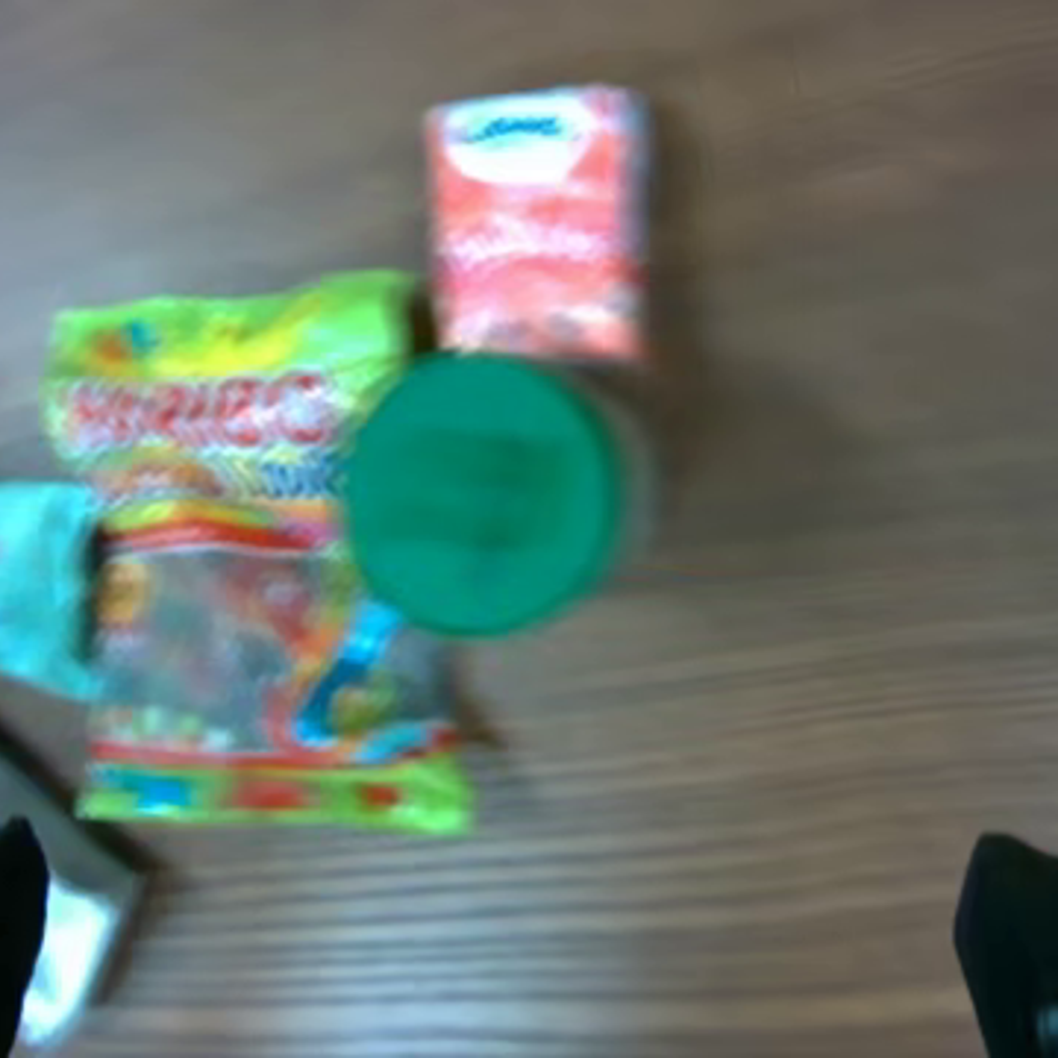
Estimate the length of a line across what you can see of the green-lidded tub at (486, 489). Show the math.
Actual size ≈ 6.3 cm
Edges: (493, 354), (493, 636)
Size in pixels = 636 − 354 = 282 px
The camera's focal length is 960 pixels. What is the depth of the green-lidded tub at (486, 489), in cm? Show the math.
Distance = focal length × actual size ÷ size in pixels = 960 × 6.3 ÷ 282 = 21.4 cm
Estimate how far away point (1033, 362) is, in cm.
25.5
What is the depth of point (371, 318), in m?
0.268
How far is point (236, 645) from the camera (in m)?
0.288
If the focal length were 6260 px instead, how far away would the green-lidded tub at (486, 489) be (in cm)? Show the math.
Distance = focal length × actual size ÷ size in pixels = 6260 × 6.3 ÷ 282 = 139.9 cm
